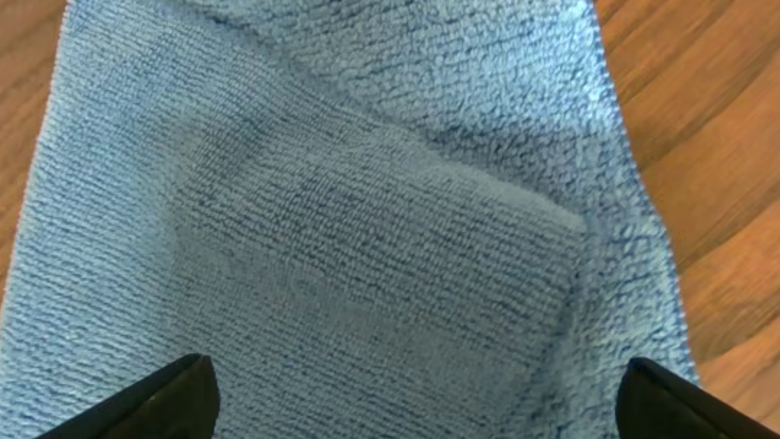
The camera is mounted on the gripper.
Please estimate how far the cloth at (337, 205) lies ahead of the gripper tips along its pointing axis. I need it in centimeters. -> 3.3 cm more.
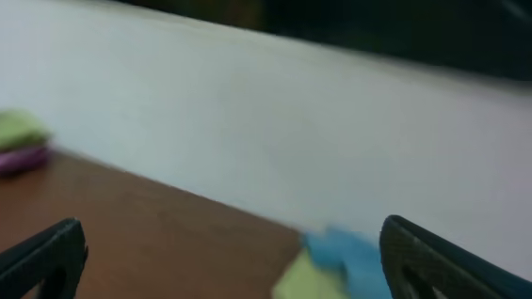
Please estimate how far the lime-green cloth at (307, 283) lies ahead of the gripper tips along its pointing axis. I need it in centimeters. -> 24.5 cm more.
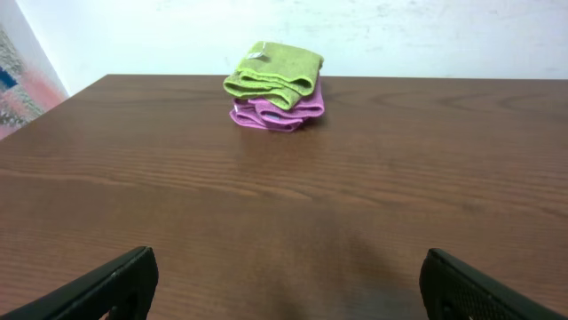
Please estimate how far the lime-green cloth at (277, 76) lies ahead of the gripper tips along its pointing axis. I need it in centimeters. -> 32.8 cm more.
